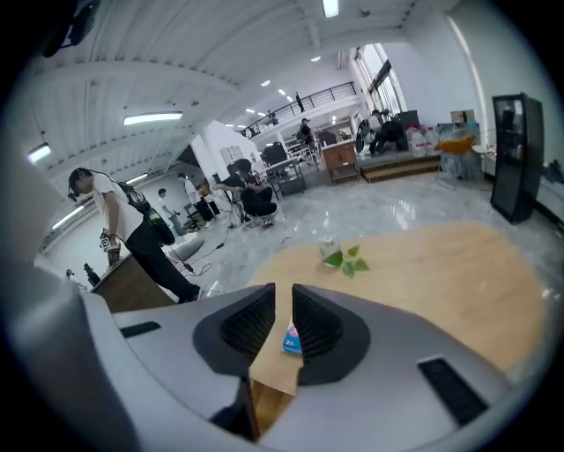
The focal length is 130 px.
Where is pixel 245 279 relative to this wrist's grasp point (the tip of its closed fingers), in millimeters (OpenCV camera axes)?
(-359, 525, 1080)

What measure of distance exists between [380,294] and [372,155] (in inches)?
142.81

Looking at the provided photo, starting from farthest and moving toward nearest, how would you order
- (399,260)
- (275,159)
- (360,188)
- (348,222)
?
(275,159) > (360,188) > (348,222) > (399,260)

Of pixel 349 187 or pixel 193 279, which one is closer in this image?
pixel 193 279

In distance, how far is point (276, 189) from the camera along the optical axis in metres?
3.465

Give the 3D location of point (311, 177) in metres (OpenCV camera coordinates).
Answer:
(0.660, -0.995, 3.009)

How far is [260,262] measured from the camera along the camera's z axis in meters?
1.335

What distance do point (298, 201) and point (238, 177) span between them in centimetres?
120.3

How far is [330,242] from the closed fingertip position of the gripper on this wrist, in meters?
0.320

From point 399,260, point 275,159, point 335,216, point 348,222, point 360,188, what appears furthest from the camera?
point 275,159

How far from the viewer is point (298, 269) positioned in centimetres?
46.0

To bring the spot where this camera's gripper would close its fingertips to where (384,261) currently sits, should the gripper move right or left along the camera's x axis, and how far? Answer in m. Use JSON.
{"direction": "right", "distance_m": 0.314}

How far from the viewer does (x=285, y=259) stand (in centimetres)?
53.4

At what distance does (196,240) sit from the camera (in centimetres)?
237.7

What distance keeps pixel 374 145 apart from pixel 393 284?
147.54 inches

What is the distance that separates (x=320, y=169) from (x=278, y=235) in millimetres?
2157

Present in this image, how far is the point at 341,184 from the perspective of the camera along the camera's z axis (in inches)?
97.21

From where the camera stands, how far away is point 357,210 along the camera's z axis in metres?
1.490

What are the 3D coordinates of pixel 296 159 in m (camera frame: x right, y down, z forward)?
(0.275, -1.259, 2.644)

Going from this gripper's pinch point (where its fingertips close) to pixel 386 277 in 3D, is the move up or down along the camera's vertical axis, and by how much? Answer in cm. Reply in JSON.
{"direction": "down", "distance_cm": 10.7}

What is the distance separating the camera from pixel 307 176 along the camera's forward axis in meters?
3.028

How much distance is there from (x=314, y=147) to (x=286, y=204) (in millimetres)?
2313

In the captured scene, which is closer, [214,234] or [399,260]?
[399,260]

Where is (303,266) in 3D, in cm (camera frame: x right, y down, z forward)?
(7.3, 17.0, 46.3)

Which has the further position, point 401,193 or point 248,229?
point 248,229

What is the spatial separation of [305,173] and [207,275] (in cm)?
287.1

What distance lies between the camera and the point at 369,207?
4.701ft
